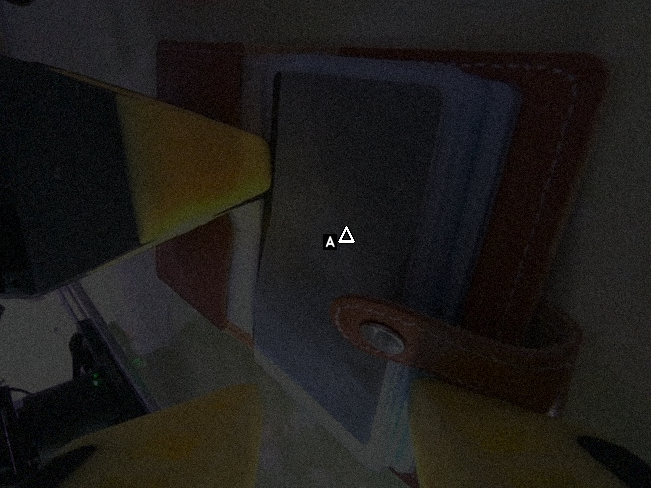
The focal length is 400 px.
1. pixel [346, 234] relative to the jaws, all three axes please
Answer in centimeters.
Right by 0.2 cm; up by 3.5 cm; forward by 1.6 cm
